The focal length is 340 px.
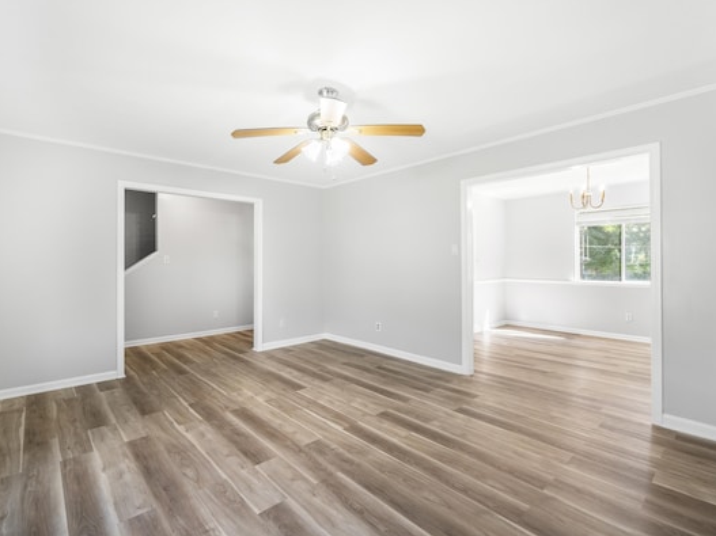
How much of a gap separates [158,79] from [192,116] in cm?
59

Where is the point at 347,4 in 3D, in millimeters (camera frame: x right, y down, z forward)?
(-57, -1279, 1645)

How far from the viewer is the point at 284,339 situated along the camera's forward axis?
5.25 meters

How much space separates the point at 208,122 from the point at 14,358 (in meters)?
2.91

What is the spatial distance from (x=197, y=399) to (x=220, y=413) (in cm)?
44

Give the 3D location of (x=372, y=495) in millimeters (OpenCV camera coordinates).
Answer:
(76, 1247, 1915)

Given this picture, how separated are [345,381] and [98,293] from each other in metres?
2.84

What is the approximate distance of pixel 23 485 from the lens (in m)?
1.92

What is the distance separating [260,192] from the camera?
494 cm

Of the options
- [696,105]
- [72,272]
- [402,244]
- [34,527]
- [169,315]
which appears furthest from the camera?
[169,315]

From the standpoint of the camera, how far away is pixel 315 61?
2088mm

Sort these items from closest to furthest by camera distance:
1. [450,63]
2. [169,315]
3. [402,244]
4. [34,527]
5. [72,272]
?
[34,527] → [450,63] → [72,272] → [402,244] → [169,315]

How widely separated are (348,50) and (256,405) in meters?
2.88

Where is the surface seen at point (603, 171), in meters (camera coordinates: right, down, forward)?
(3.59, -1.42, 5.19)

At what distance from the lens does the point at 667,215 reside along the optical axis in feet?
9.10

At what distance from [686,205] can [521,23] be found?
6.61ft

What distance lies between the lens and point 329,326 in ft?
18.7

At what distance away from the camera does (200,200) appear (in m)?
5.84

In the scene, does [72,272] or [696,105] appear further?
[72,272]

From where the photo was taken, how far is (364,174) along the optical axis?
493 cm

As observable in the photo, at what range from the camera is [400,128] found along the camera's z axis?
2.32 meters

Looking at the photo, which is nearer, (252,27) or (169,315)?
(252,27)

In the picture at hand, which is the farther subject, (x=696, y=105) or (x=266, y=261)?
(x=266, y=261)
